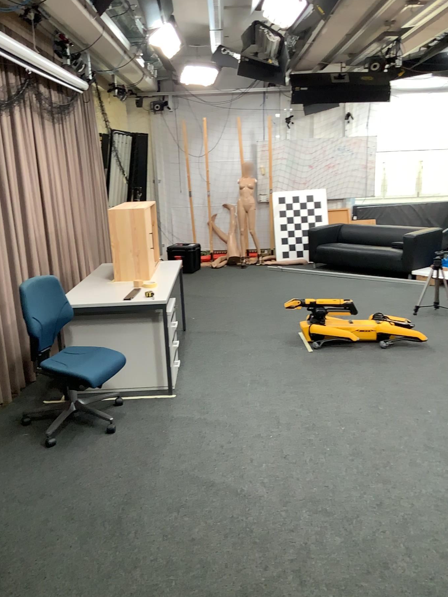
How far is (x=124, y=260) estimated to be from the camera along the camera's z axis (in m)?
4.32

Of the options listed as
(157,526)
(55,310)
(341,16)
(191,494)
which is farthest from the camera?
(341,16)

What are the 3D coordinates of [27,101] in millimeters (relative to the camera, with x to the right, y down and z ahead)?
(-1577, -1583, 4213)

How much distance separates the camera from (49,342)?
11.5ft

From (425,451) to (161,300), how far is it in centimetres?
199

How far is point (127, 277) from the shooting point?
4.32 meters

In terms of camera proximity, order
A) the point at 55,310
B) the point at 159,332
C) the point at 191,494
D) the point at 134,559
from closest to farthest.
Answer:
the point at 134,559
the point at 191,494
the point at 55,310
the point at 159,332

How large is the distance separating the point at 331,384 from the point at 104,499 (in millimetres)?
1951

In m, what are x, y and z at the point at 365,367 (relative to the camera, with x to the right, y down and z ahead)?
(1.15, 0.56, 4.29)

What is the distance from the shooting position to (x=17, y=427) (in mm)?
3471

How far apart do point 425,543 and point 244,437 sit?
123cm

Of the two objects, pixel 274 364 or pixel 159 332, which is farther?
pixel 274 364

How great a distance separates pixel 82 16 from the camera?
413 cm

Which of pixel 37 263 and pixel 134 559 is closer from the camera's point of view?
pixel 134 559

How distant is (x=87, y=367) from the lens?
3353mm

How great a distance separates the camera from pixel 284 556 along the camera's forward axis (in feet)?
7.39

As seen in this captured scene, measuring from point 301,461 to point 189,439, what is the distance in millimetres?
708

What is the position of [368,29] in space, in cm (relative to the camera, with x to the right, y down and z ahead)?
(130, -243, 474)

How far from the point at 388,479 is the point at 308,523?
0.58 metres

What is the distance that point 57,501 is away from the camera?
8.75 feet

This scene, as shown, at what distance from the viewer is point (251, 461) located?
9.79 ft

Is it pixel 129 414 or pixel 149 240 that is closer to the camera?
pixel 129 414

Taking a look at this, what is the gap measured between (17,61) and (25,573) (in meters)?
3.18
